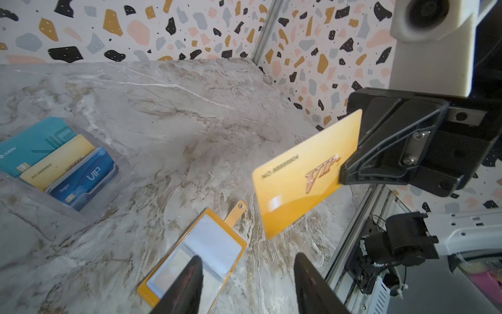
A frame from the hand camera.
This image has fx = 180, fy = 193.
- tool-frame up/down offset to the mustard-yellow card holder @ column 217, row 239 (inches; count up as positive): -6.8
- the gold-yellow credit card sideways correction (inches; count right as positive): +1.3
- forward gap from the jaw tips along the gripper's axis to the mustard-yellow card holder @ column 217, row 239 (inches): 6.9
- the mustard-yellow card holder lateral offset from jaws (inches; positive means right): -2.1
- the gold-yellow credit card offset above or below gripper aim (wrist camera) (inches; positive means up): +1.3
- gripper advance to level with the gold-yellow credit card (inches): 1.2
